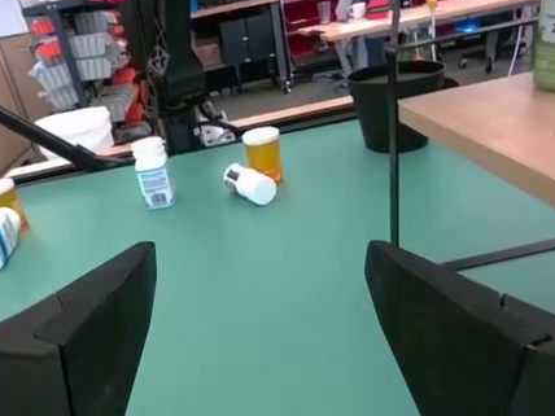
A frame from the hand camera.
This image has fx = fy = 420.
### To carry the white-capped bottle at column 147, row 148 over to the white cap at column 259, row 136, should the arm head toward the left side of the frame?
No.

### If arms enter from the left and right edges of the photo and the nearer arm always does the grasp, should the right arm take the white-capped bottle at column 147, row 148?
No.

